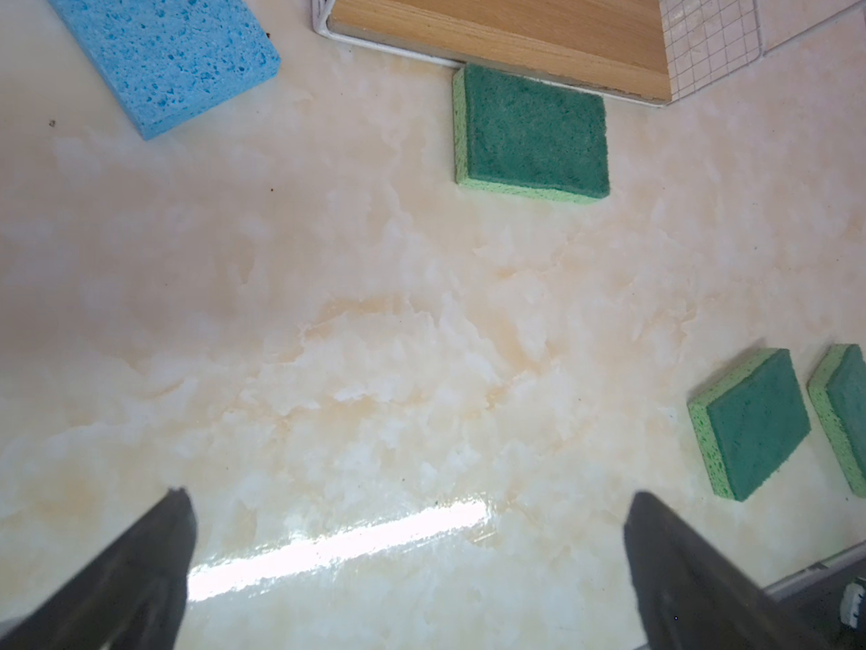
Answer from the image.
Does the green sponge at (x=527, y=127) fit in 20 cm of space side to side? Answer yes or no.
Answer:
Yes
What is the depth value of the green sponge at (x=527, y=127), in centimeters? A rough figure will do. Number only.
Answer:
29
